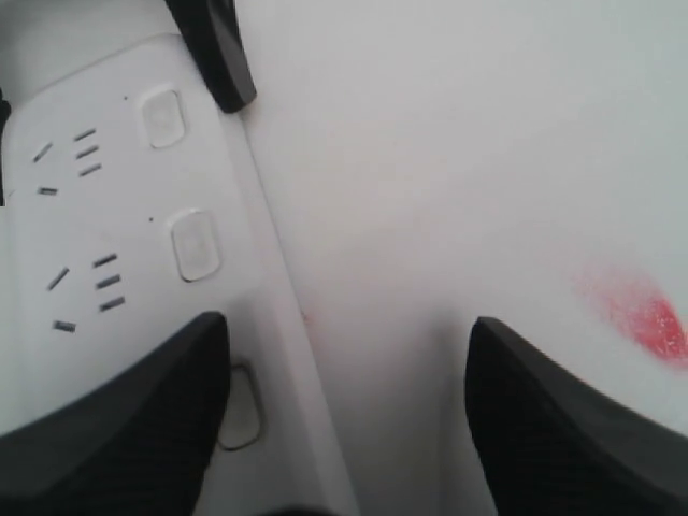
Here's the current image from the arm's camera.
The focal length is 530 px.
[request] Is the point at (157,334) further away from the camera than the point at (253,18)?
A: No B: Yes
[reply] A
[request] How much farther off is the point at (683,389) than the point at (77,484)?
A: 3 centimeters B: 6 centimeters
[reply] B
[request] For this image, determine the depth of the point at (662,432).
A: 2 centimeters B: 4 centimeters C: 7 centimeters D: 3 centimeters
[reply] C
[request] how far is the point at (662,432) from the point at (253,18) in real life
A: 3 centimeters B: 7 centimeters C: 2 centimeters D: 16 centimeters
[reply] D
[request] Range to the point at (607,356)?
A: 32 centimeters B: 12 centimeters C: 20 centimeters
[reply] B
